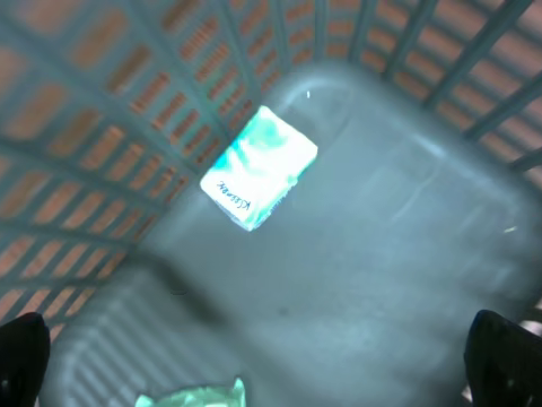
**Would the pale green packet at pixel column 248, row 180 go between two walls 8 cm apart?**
yes

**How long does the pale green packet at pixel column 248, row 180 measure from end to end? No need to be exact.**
8 cm

